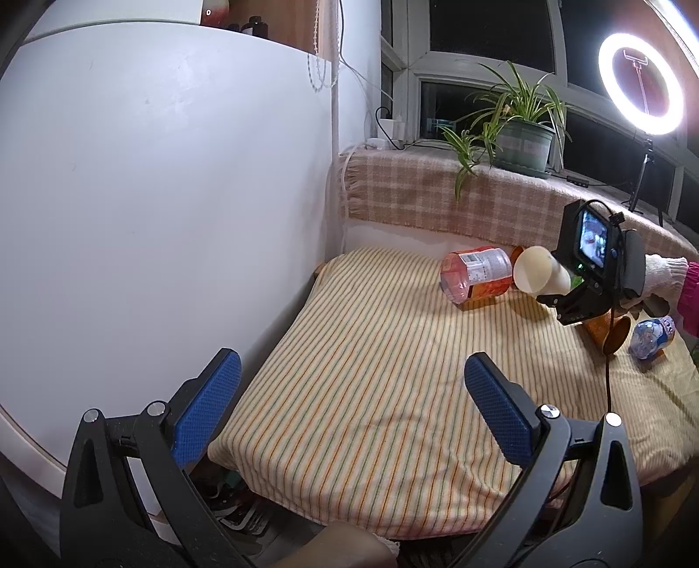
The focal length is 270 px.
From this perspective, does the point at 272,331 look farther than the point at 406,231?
No

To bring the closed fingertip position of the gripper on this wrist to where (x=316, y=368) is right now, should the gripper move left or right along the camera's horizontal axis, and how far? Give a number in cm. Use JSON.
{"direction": "left", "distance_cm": 3.8}

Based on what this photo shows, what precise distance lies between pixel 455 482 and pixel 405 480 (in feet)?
0.148

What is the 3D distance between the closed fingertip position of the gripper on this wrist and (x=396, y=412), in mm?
157

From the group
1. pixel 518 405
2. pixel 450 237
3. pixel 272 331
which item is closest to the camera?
pixel 518 405

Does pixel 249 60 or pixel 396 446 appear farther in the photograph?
pixel 249 60

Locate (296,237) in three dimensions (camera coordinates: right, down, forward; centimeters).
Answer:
(-9.1, -6.7, 44.3)

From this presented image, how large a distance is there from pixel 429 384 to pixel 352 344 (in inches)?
4.24

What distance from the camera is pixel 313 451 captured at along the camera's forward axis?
0.206 metres

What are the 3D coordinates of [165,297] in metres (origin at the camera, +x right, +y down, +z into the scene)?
(-0.189, 0.020, 0.228)

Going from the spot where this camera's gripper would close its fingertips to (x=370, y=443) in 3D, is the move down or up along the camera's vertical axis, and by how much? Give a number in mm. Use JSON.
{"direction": "down", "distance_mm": 118}

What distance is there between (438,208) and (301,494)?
18.82 inches

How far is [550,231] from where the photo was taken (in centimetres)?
39.7

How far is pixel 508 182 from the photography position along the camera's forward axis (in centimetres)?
39.4

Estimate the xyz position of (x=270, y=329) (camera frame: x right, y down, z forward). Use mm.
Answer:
(-130, 84, 419)

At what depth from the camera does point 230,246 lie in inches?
12.11

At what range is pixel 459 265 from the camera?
37.0 centimetres

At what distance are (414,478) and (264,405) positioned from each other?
16.7cm

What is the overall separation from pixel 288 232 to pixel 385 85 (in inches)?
35.62

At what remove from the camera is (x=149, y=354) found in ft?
0.695

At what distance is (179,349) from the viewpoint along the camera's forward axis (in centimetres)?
25.3

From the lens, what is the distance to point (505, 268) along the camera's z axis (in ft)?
1.198

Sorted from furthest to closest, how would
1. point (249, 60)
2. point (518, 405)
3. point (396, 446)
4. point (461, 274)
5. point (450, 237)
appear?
point (450, 237) > point (461, 274) > point (249, 60) > point (396, 446) > point (518, 405)

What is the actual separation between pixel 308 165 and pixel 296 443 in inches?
15.94

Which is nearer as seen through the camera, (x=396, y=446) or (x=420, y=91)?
(x=396, y=446)

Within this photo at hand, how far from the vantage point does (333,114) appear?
449 millimetres

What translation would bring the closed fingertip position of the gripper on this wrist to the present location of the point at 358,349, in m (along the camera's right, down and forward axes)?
(0.010, 0.053, 0.190)
